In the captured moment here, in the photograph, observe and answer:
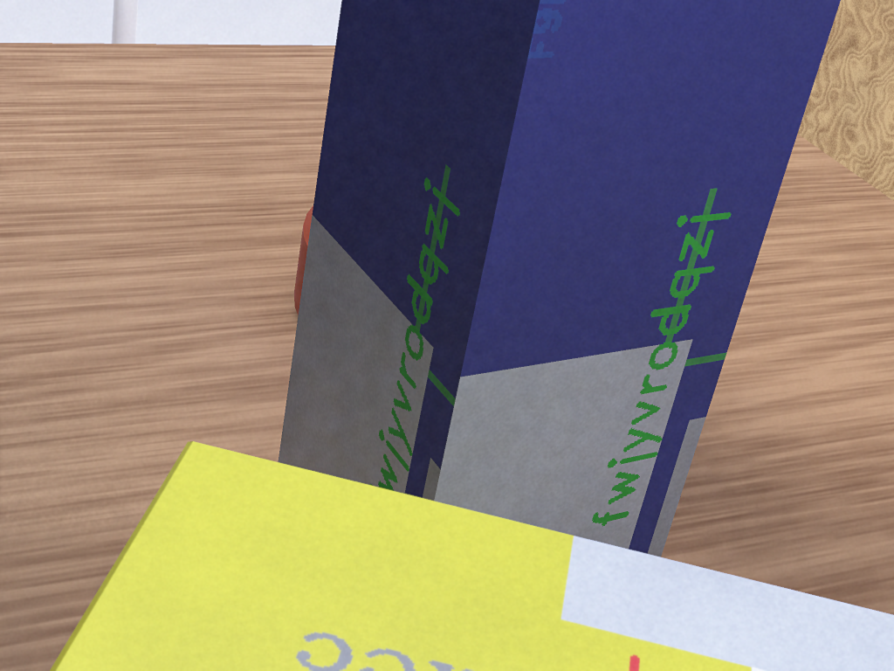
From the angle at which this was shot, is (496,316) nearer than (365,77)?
Yes

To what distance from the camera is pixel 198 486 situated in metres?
0.148

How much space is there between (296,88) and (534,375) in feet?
1.390

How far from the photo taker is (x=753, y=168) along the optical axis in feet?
0.898

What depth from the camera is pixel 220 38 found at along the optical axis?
319.2cm

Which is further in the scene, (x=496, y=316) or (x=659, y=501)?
(x=659, y=501)

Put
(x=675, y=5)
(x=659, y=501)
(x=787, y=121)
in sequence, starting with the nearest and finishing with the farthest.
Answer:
1. (x=675, y=5)
2. (x=787, y=121)
3. (x=659, y=501)

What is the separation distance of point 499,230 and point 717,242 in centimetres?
5.4

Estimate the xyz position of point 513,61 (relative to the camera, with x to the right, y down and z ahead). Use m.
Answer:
(0.011, -0.046, 0.236)

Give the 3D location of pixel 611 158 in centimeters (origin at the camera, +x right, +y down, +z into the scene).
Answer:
(3.0, -3.2, 25.3)

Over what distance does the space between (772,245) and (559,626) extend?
0.492 meters

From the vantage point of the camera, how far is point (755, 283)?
1.885 feet

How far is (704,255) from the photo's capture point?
0.919ft

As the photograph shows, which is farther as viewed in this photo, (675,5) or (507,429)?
(507,429)

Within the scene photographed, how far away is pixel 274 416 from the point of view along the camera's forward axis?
1.430ft

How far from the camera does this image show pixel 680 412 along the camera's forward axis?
0.995 feet

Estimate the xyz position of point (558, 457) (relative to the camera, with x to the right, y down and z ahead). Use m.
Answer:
(0.023, 0.025, 0.291)

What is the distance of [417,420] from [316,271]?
50 mm

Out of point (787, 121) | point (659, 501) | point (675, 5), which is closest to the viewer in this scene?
point (675, 5)

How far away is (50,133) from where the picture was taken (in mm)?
581

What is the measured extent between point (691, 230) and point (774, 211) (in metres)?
0.383

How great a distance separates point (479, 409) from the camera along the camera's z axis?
27.1cm

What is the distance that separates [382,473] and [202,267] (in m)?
0.230
